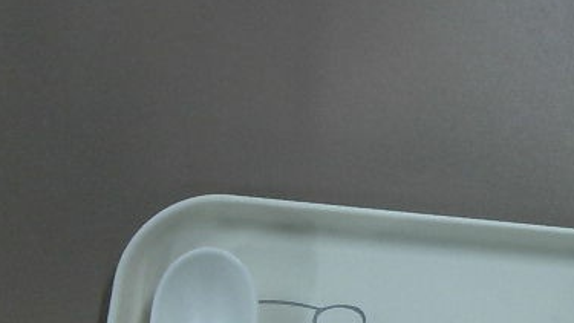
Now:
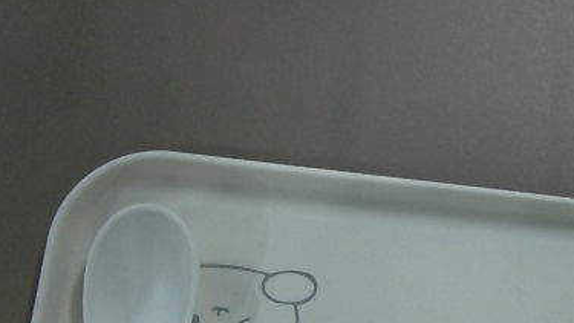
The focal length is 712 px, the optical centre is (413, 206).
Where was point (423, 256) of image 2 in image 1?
[463, 289]
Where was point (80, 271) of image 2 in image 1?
[143, 311]
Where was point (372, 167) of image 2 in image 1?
[413, 205]
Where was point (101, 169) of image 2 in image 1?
[162, 213]
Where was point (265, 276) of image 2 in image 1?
[317, 311]
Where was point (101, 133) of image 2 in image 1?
[158, 178]
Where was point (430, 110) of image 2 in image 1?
[466, 149]
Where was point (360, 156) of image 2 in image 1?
[401, 195]
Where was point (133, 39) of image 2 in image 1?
[185, 86]
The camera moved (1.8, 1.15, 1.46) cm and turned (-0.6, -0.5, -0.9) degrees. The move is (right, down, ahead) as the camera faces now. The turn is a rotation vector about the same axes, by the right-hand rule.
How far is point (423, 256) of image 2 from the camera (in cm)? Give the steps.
In image 1: (463, 289)
Lens distortion: small
Corrected for the turn = (463, 289) rotated by (0.6, 0.5, 0.9) degrees = (468, 282)
Disparity in x = 468 - 423 = 45 px
Pixels from centre = 468 - 413 = 55 px
Depth = (focal length × move right - pixels from centre × move ahead) / disparity = (712 × 1.8 - 55 × 1.46) / 45 = (1281.6 - 80.3) / 45 = 1201.3 / 45 = 26.7 cm
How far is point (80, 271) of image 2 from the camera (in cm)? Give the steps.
In image 1: (143, 311)
Lens distortion: small
Corrected for the turn = (143, 311) rotated by (0.6, 0.5, 0.9) degrees = (149, 299)
Disparity in x = 149 - 80 = 69 px
Pixels from centre = 149 - 413 = -264 px
Depth = (focal length × move right - pixels from centre × move ahead) / disparity = (712 × 1.8 - (-264) × 1.46) / 69 = (1281.6 - (-385.44)) / 69 = 1667.04 / 69 = 24.2 cm
